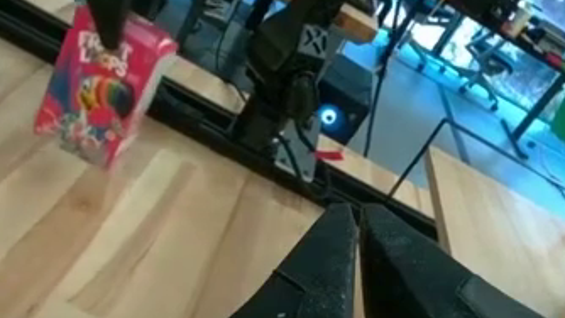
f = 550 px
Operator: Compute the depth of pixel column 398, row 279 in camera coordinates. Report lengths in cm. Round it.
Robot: ~8 cm
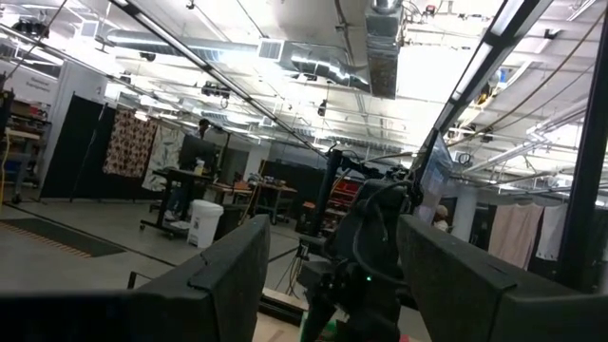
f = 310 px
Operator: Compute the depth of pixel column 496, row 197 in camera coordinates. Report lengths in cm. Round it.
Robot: ~507 cm
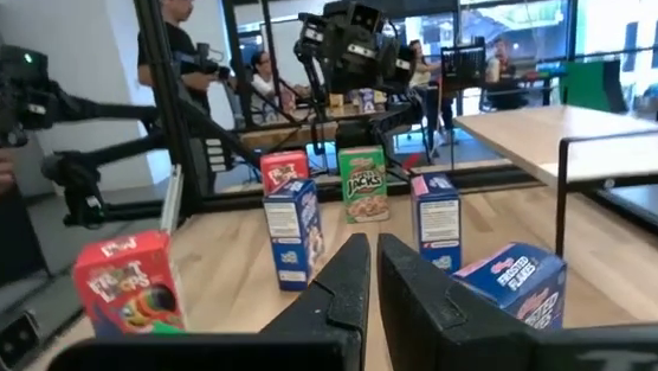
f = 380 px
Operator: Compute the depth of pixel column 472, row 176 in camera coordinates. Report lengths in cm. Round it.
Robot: ~67 cm
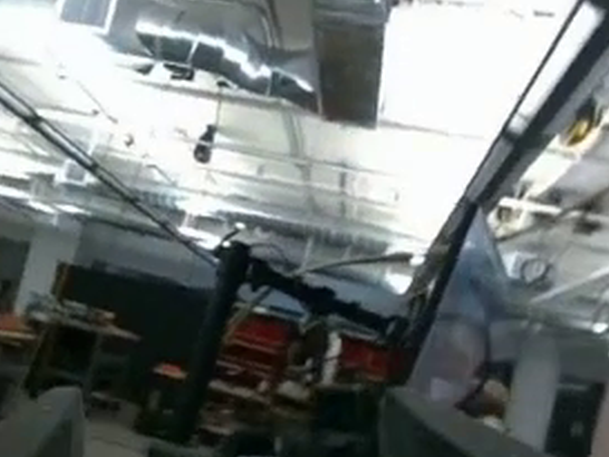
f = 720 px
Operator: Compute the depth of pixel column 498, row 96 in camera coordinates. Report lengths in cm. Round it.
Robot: ~418 cm
